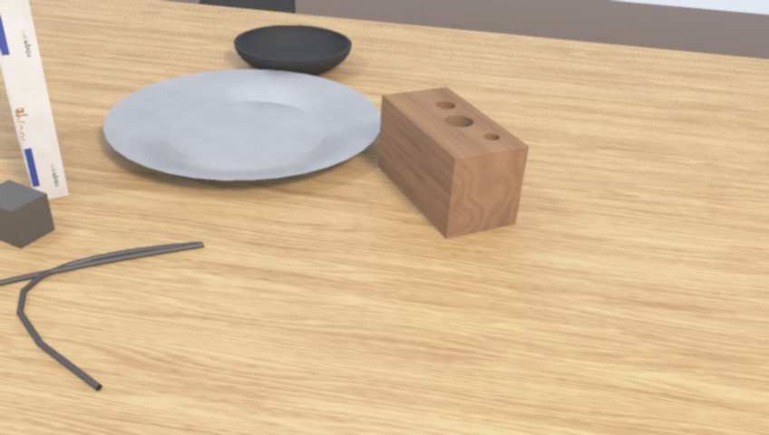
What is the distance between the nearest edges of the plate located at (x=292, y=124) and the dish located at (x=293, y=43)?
7 millimetres
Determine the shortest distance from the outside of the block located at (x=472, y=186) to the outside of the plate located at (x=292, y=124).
10 millimetres
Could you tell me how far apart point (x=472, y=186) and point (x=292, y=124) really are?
232 millimetres
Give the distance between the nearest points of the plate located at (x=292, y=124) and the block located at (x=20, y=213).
82 millimetres
